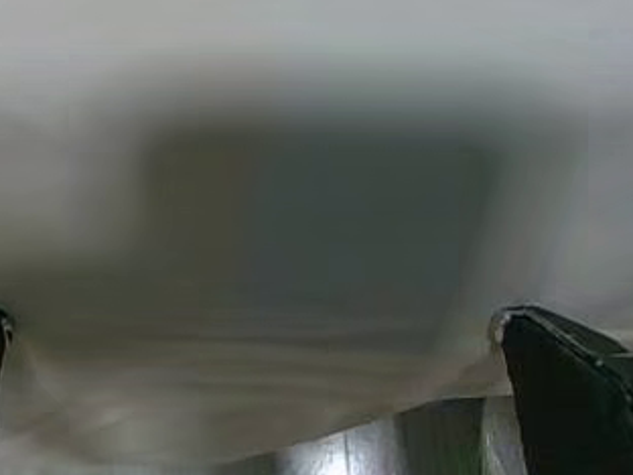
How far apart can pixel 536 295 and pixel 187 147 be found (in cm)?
5.5

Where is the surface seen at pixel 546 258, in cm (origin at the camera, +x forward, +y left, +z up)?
(10.8, -2.8, -0.3)

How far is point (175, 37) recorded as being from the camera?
78mm

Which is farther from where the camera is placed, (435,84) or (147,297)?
(147,297)

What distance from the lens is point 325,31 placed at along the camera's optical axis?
80mm

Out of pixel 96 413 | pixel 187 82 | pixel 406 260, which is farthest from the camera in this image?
pixel 96 413

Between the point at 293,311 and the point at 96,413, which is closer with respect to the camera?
the point at 293,311

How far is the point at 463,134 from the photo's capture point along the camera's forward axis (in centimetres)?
8.7

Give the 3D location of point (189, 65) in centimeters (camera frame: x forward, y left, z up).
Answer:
(7.8, 1.2, 1.6)

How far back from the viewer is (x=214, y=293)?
0.338 feet

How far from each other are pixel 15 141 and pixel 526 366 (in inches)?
2.50

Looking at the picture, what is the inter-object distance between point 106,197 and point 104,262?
1.3 cm

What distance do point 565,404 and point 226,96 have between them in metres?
0.050

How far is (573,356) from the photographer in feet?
0.308

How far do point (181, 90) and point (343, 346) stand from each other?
2.06 inches

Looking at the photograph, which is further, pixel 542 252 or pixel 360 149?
pixel 542 252

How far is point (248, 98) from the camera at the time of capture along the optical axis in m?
0.080

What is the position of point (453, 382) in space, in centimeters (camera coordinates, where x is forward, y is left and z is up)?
(13.4, -2.1, -2.3)

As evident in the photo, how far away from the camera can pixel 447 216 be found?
0.317 ft

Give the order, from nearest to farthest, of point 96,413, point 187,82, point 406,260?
point 187,82, point 406,260, point 96,413

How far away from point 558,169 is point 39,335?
69 mm

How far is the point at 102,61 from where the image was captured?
76mm

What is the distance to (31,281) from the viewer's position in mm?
98
